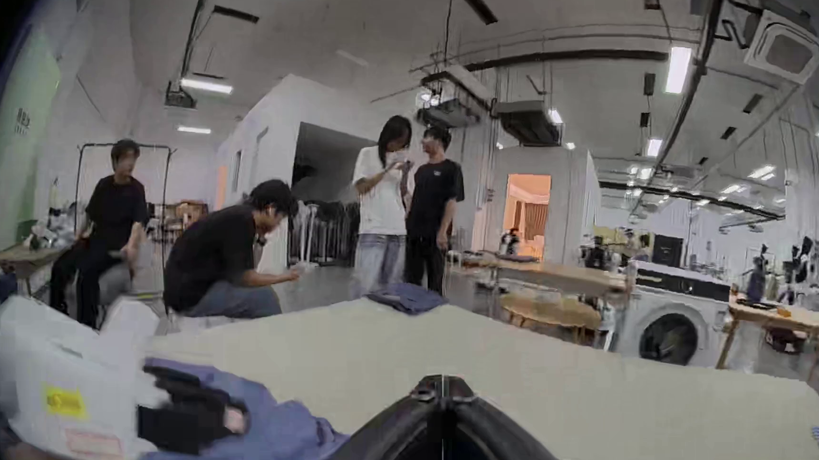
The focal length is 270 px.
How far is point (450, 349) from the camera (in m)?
0.764
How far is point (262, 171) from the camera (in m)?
3.584
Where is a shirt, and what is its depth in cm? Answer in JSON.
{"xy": [437, 182], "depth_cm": 208.4}
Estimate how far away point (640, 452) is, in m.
0.338
